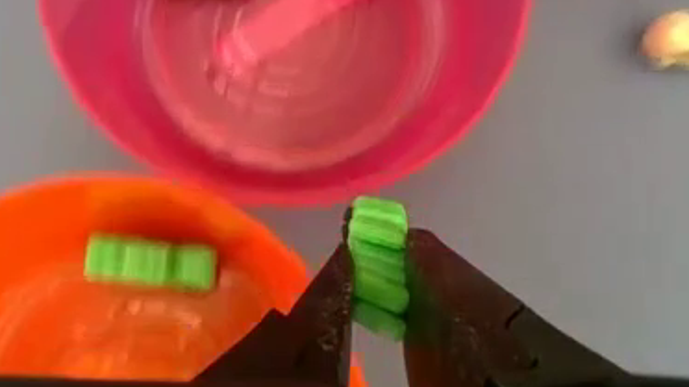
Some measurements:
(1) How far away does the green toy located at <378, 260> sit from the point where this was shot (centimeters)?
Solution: Looks like 9.7 cm.
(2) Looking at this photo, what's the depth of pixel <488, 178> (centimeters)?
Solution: Somewhere near 18.5 cm.
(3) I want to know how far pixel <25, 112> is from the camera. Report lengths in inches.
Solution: It's about 6.8 in away.
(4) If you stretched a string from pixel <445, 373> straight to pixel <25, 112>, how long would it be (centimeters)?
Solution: 15.7 cm
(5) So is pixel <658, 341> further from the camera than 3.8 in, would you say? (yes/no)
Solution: Yes.
